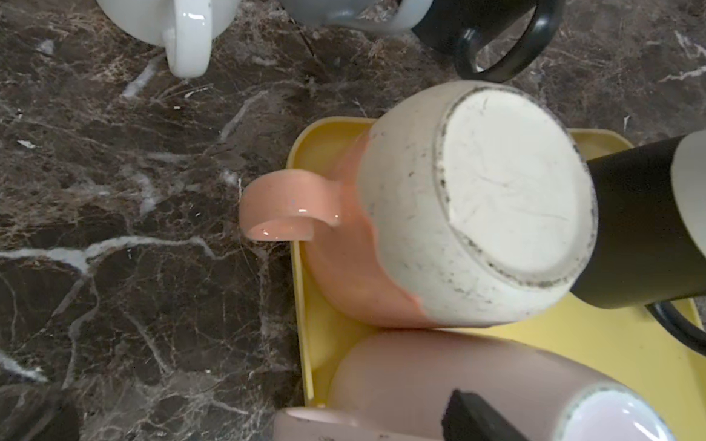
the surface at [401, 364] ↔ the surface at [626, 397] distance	66 millimetres
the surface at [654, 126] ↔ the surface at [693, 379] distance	178 millimetres
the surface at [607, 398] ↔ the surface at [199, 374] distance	146 millimetres
